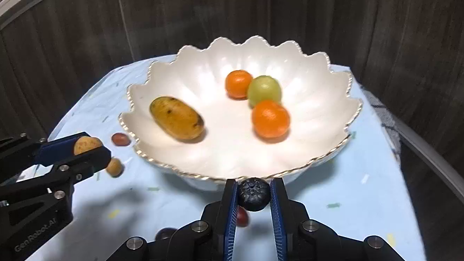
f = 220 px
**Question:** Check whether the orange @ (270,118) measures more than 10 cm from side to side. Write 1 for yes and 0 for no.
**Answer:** 0

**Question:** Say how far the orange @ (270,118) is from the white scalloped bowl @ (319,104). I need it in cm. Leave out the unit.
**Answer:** 8.6

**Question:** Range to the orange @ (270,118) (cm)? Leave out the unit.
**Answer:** 23.8

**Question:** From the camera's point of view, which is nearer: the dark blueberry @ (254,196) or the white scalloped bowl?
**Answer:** dark blueberry

